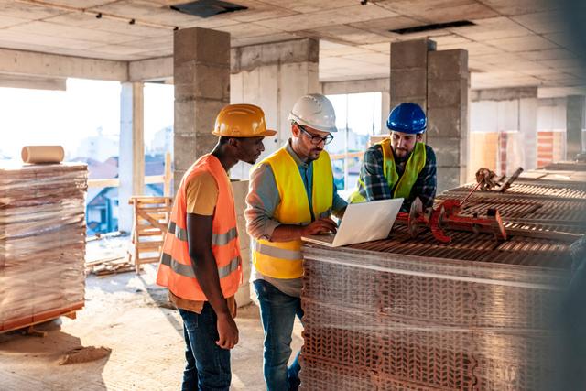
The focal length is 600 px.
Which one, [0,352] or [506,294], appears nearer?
[506,294]

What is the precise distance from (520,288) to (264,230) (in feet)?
4.71

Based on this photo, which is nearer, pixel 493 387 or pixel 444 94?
pixel 493 387

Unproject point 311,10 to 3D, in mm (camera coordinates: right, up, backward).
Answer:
(272, 2676, -8633)

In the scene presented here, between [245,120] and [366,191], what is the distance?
1.26 metres

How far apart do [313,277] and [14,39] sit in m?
11.1

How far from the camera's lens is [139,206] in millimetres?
10539

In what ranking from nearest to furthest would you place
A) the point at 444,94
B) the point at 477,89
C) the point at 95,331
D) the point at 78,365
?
1. the point at 78,365
2. the point at 95,331
3. the point at 444,94
4. the point at 477,89

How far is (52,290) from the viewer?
6.74m

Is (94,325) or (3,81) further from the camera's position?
(3,81)

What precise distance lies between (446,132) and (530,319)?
9.96 metres

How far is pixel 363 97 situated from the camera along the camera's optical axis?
2466cm

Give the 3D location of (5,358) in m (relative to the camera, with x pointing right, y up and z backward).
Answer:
(-2.93, -1.66, -6.06)

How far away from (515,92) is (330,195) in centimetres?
2201

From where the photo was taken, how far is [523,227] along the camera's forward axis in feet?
10.3

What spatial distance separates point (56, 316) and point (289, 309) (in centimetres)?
440

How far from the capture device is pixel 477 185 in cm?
561

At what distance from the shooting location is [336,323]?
2.66 m

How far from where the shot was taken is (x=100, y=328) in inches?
281

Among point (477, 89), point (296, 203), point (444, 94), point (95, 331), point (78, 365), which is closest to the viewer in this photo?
point (296, 203)

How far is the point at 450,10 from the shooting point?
880 cm

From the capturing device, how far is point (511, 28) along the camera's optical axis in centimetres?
1045

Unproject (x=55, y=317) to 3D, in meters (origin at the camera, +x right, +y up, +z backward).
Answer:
(-2.73, -1.40, -6.84)
